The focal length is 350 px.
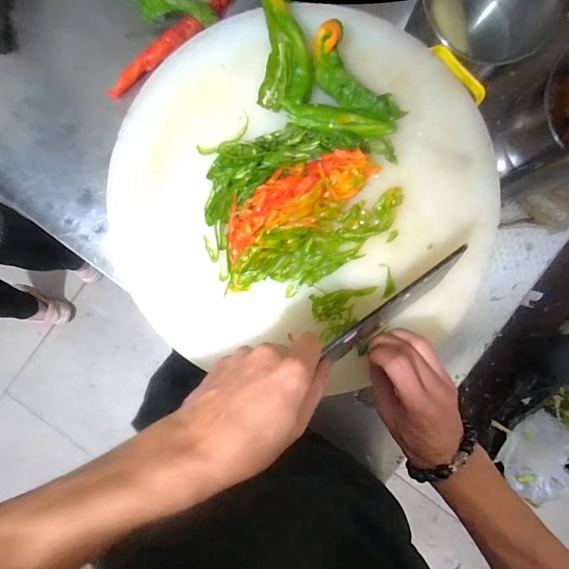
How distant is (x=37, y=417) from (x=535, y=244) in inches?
62.65

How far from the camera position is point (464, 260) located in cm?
38.1

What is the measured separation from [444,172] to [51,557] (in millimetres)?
440

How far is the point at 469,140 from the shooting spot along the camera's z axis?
378mm

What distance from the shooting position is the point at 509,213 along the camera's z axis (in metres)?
0.50

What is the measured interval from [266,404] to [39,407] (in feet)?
4.73

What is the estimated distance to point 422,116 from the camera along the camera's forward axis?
1.225 feet

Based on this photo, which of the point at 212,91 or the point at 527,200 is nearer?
the point at 212,91

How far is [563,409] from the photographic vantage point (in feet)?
2.46

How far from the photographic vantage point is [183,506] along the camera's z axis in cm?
20.1

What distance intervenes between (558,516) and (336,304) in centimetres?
170.8

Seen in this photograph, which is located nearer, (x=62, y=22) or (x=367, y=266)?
(x=367, y=266)

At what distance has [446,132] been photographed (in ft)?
1.23

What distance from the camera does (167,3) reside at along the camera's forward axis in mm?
444

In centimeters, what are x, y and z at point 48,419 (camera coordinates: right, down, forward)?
(-86.6, 49.5, 129.3)

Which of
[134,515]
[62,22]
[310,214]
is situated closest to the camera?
[134,515]

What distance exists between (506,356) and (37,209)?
817mm

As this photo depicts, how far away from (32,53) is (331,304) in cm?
54.4

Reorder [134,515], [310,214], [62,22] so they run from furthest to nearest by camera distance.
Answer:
[62,22]
[310,214]
[134,515]

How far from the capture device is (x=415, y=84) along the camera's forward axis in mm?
373

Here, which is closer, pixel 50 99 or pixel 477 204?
pixel 477 204

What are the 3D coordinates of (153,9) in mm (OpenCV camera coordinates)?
(-170, -357, 457)

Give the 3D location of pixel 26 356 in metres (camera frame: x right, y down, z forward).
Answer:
(-0.951, 0.265, 1.298)
